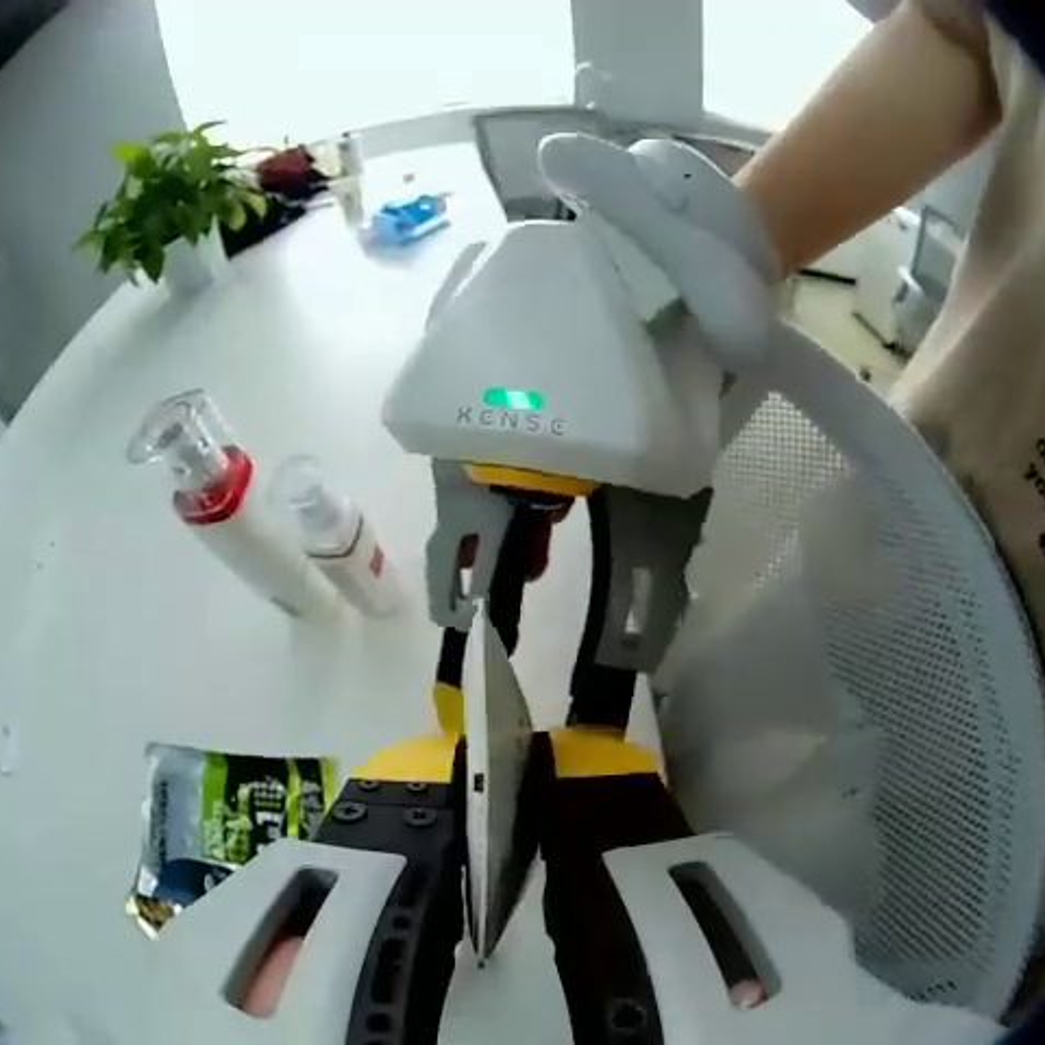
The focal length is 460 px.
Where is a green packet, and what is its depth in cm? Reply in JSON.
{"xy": [216, 806], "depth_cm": 21.4}
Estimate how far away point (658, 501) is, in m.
0.13
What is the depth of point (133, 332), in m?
0.64
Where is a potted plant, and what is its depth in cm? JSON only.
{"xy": [164, 218], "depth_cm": 50.5}
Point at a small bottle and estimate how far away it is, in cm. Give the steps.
Location: (338, 538)
Edge pixels: (311, 556), (364, 517)
Size in the image = √((364 − 311)² + (556 − 517)²) = 66 px
True size ≈ 3.1 cm
Distance = focal length × true size / size in the image = 460 × 3.1 / 66 = 21.6 cm
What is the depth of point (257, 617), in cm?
28.7
